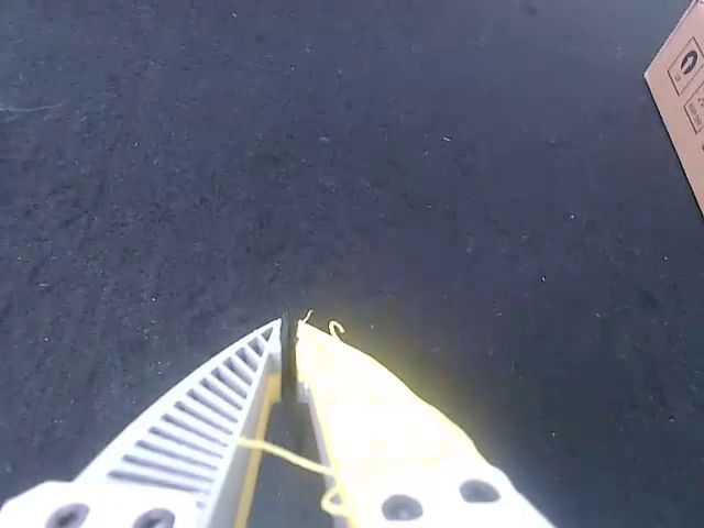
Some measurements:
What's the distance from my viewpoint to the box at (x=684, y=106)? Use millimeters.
The depth is 287 millimeters.
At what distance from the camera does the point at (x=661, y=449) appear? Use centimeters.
18.8 centimeters from the camera.
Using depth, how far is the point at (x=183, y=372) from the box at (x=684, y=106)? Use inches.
That's roughly 12.0 inches.
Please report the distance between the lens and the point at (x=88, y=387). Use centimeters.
Estimated at 18.2 centimeters.
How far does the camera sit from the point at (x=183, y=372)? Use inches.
7.4 inches from the camera.
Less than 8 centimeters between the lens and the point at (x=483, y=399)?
No
